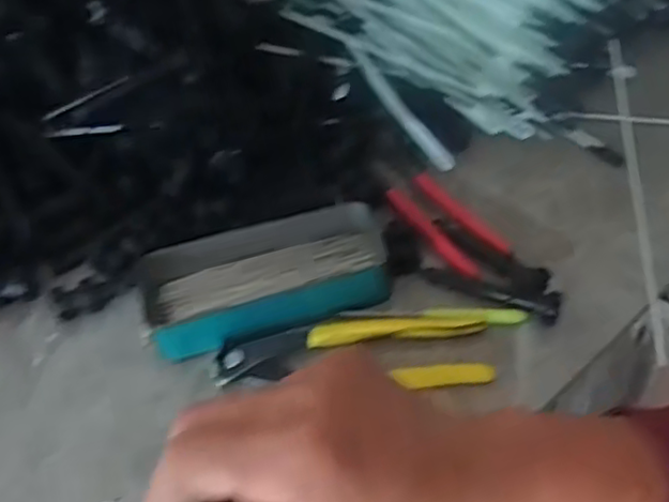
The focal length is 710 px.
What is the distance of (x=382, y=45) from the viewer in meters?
0.566

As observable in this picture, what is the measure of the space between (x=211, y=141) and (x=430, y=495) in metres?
0.352

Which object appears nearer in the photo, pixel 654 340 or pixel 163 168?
pixel 163 168

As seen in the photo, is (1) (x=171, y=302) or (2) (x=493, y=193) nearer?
(1) (x=171, y=302)

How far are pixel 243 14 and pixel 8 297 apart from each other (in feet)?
0.881

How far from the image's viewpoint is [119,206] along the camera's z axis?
51.6 cm

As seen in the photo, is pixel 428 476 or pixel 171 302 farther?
pixel 171 302

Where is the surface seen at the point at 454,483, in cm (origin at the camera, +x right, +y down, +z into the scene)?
(3.9, 7.6, 22.8)

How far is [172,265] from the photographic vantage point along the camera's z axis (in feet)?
1.496

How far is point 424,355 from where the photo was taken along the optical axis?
1.398 feet

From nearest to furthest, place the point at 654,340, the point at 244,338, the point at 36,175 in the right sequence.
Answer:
the point at 244,338 < the point at 36,175 < the point at 654,340

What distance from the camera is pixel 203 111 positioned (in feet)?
1.715

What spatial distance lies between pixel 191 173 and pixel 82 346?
13.7cm

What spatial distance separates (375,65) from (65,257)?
0.880 ft

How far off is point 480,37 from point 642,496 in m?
0.405

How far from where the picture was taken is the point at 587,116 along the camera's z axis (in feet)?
1.768

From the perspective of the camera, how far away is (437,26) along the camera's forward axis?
1.843 feet

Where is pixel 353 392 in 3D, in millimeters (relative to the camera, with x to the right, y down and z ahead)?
(7, 47, 236)

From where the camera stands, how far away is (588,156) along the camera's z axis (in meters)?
0.530

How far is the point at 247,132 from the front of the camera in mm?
522

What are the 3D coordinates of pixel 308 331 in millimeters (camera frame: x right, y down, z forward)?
(-15, 49, 436)

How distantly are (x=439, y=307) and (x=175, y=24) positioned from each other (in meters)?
0.300

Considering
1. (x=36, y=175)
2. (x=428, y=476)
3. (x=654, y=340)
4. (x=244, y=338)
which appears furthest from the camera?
(x=654, y=340)
